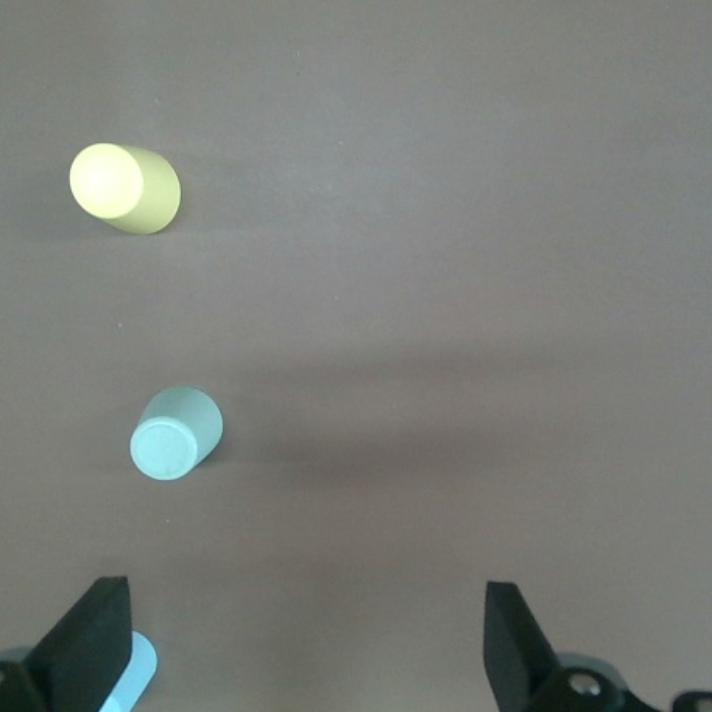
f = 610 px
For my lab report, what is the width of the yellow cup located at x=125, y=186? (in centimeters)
about 6.5 centimeters

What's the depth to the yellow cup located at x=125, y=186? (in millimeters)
about 464 millimeters

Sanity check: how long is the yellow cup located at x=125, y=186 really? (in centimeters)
about 9.6 centimeters

